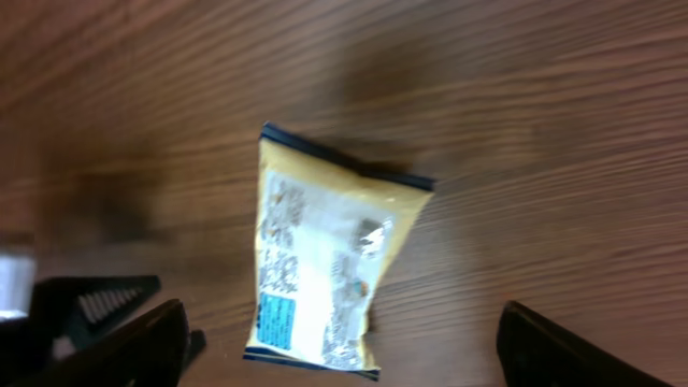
distance from camera to point column 291, row 320 ... 29.2cm
point column 615, row 44 camera distance ... 22.4cm
point column 51, row 148 z-depth ... 30.6cm
depth at point column 493, row 84 ... 24.3cm
